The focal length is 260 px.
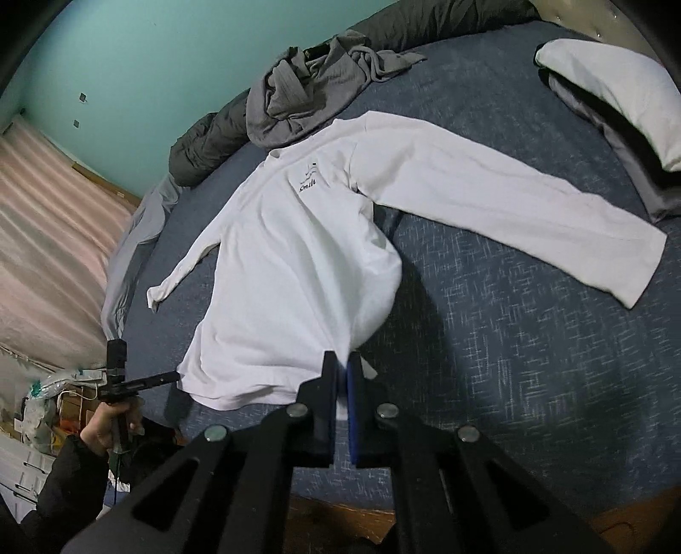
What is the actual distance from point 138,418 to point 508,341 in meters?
0.56

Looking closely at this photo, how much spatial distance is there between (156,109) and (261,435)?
1860 millimetres

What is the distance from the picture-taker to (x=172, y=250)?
0.88 meters

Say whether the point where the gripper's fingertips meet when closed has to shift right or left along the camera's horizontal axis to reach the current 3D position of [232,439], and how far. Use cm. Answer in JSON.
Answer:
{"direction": "left", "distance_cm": 3.5}

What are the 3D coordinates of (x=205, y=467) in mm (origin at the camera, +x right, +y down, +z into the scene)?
(-36, 47, 51)

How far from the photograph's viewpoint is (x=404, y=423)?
0.07 m

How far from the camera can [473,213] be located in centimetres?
25.2

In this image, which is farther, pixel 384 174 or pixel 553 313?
pixel 384 174

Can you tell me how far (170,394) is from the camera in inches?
18.52

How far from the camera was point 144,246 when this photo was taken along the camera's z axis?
42.13 inches

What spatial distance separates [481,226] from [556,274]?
0.10m

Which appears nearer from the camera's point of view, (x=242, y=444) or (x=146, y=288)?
(x=242, y=444)

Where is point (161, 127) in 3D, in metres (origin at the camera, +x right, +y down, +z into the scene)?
(-1.156, -1.056, 1.126)

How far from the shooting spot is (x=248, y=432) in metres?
0.07

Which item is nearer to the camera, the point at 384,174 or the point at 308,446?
the point at 308,446

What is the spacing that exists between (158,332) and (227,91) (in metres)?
1.26

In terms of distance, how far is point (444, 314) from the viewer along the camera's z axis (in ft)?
0.75

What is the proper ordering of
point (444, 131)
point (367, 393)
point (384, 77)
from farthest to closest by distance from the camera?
point (384, 77) > point (444, 131) > point (367, 393)

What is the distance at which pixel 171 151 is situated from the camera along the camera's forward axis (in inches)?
39.48

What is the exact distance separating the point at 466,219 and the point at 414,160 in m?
0.15

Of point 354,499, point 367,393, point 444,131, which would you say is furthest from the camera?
point 444,131

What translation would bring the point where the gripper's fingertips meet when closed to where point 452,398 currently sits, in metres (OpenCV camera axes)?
(0.089, 0.050, 0.057)

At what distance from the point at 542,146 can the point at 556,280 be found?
0.669 feet

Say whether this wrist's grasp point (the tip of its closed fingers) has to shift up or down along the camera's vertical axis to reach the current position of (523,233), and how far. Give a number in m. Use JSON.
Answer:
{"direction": "up", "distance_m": 0.093}

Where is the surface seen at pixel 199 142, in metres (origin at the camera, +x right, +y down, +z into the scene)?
(-0.673, -0.712, 0.963)

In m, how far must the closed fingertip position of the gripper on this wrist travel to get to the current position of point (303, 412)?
0.05

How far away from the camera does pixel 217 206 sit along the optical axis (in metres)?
0.76
